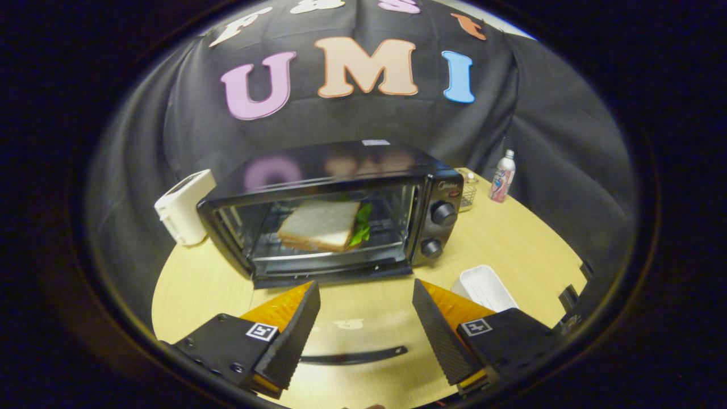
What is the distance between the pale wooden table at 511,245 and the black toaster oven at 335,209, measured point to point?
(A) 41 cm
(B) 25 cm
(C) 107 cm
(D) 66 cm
(A) 41 cm
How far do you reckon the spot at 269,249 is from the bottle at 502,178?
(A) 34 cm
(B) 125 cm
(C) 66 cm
(C) 66 cm
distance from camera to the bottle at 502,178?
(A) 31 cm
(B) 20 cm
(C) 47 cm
(C) 47 cm
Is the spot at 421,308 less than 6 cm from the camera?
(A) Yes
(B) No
(B) No
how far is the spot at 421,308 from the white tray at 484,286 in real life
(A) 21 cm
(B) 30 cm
(A) 21 cm
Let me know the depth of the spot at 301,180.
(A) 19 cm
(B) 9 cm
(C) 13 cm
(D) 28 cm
(A) 19 cm
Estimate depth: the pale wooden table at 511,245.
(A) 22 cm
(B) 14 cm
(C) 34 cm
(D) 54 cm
(C) 34 cm
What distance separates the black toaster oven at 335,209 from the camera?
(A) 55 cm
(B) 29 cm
(B) 29 cm
